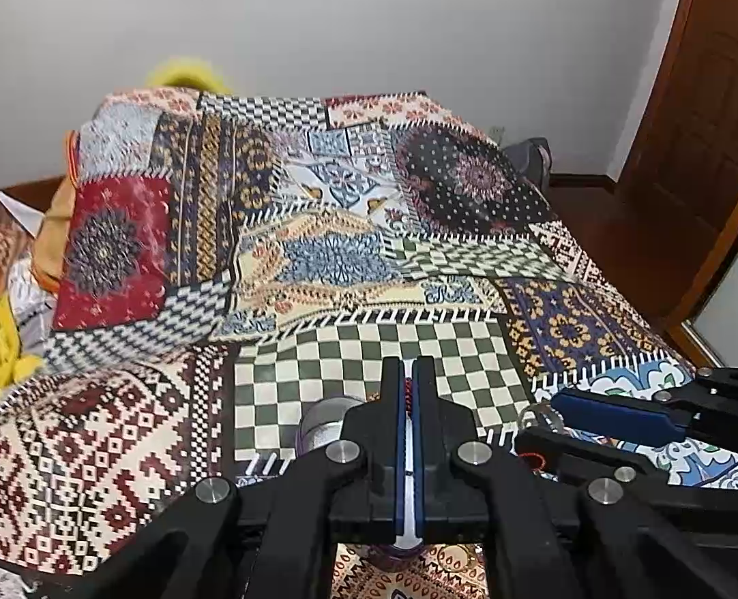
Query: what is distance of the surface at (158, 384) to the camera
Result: Around 0.25m.
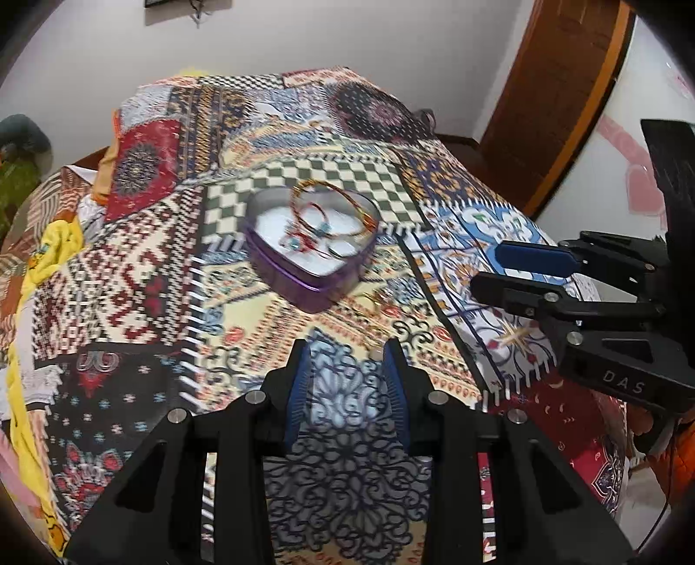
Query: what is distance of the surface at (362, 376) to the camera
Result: Around 0.14m.
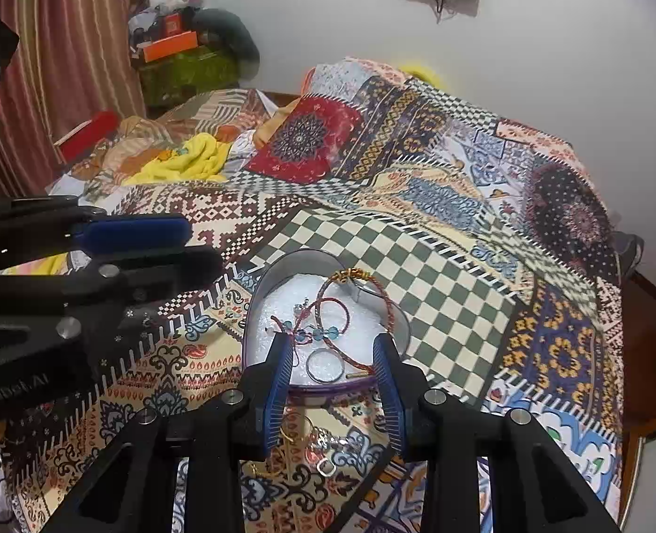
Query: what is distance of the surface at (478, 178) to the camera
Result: Around 0.45m.
